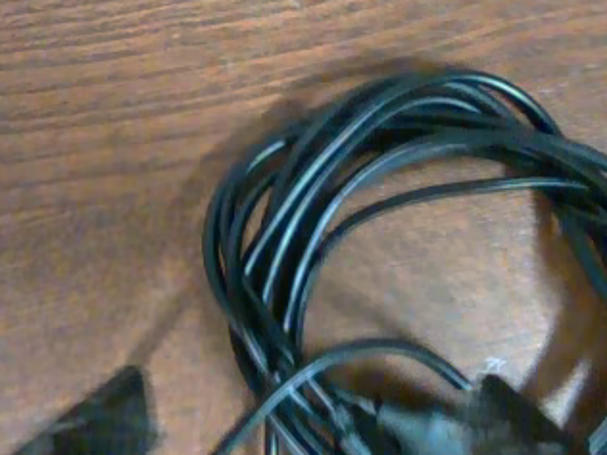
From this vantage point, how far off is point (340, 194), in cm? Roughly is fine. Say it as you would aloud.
Sixteen centimetres.
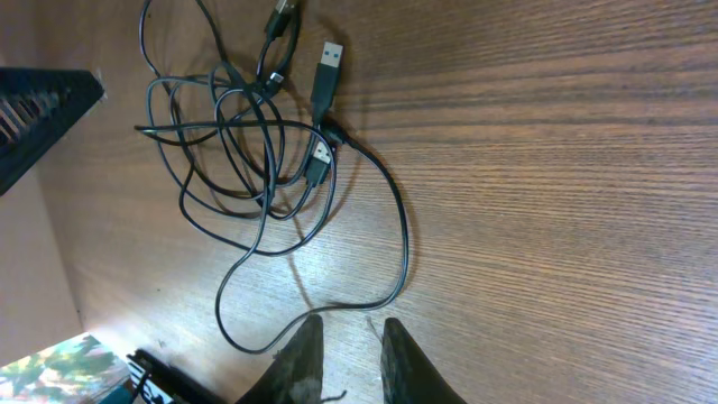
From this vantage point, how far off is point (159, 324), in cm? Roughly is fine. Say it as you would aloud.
Fifty-three centimetres.
